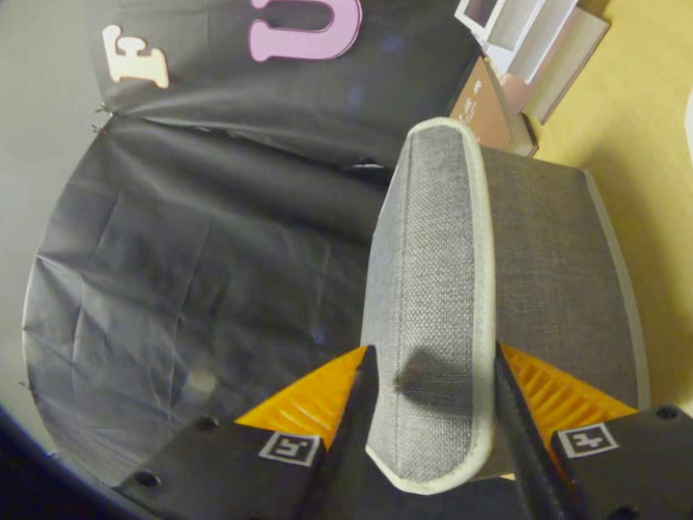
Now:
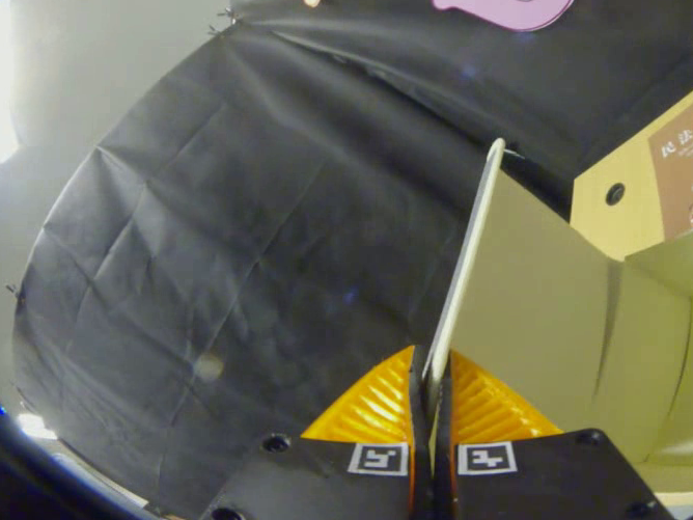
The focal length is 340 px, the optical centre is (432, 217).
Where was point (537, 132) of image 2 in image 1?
[380, 142]
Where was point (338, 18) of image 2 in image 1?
[188, 92]
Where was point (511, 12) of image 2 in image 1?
[318, 45]
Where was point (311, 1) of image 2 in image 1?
[162, 83]
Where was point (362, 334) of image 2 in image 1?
[280, 357]
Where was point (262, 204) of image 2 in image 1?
[172, 269]
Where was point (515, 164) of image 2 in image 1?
[375, 175]
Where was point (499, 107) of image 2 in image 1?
[341, 131]
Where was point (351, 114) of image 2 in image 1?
[221, 174]
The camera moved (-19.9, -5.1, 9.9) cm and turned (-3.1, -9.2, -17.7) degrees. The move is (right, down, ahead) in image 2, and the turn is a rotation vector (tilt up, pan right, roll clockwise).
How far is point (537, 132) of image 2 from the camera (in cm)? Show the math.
In image 1: (380, 142)
Lens distortion: too large to triangulate
Depth ≈ 89.4 cm
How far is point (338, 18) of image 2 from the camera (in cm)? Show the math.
In image 1: (188, 92)
Lens distortion: too large to triangulate
Depth ≈ 78.4 cm
